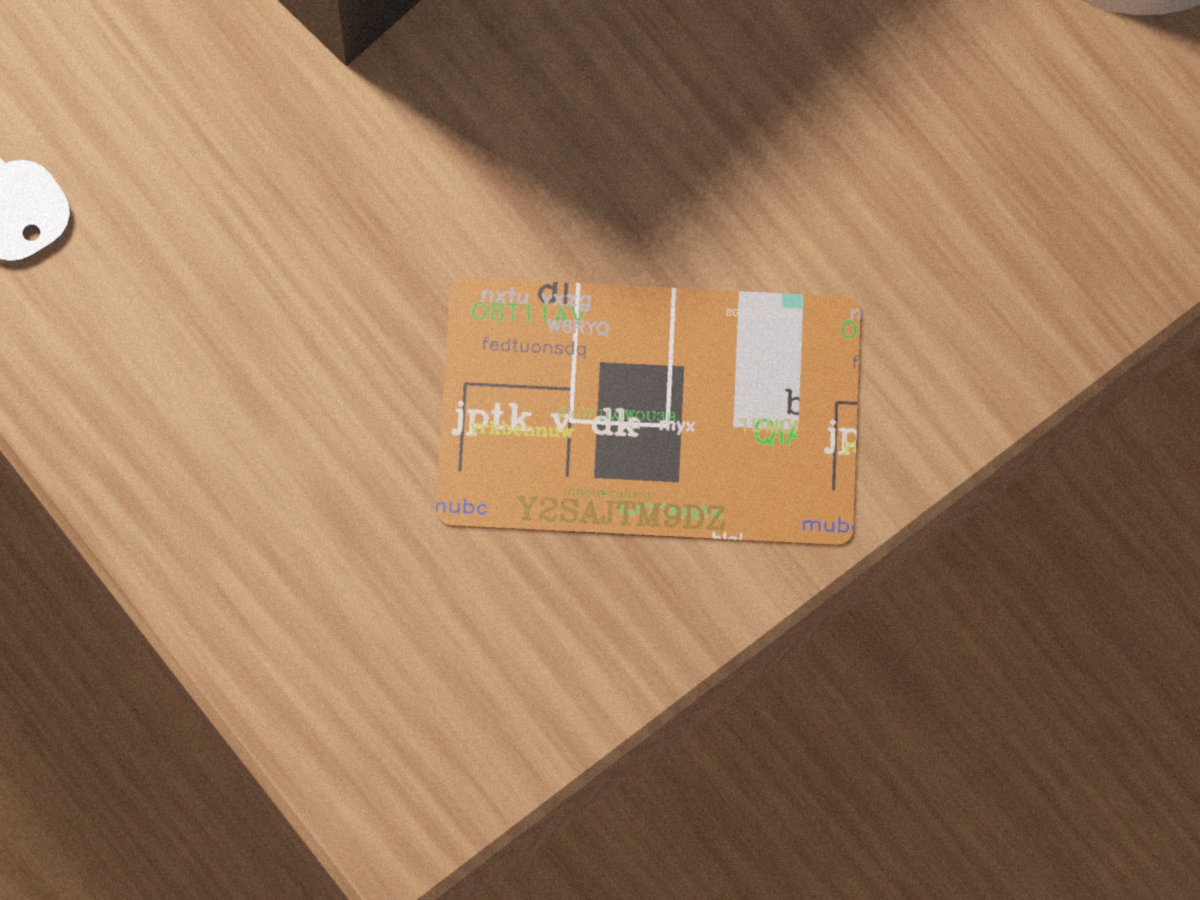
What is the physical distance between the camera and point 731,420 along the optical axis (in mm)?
873

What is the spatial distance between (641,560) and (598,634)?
1.8 centimetres

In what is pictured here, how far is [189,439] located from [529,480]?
0.071 metres

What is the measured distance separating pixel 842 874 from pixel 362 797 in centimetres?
74.8

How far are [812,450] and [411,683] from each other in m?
0.096

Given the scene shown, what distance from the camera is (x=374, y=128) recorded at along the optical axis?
89.2 centimetres

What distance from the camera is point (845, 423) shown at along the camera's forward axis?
873 mm

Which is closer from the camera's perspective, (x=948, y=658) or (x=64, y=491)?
(x=64, y=491)

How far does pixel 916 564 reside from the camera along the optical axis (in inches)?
63.57

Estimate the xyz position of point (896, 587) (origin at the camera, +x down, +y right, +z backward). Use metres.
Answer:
(0.053, 0.114, -1.612)

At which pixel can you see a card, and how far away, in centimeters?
(649, 411), 87.3 centimeters

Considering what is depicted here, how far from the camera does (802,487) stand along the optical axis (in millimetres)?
868

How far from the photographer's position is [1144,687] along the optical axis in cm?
160.1

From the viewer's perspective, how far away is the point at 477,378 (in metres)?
0.875

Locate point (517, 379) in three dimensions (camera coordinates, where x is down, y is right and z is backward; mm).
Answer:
(-15, -17, -875)

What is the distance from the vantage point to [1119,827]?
1.585 meters

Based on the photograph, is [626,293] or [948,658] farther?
[948,658]
